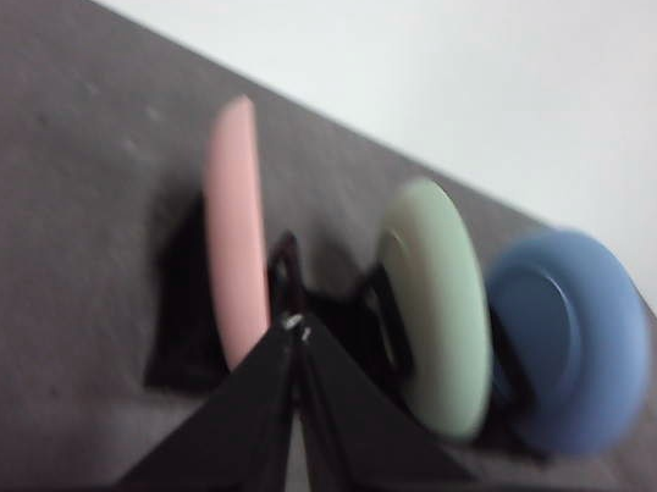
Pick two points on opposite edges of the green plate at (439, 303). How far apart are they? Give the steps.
Actual span ≈ 18.0 cm
Opposite edges: (414, 181), (462, 439)
Span in pixels = √((462 − 414)² + (439 − 181)²) = 262 px
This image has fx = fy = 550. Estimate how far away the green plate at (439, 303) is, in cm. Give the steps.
Depth = focal length × actual span / span in pixels = 550 × 18.0 / 262 = 37.8 cm
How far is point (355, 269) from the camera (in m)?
0.59
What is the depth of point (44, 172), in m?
0.44
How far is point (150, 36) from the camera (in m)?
0.71
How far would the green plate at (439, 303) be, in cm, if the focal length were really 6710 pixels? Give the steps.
Depth = focal length × actual span / span in pixels = 6710 × 18.0 / 262 = 461.0 cm
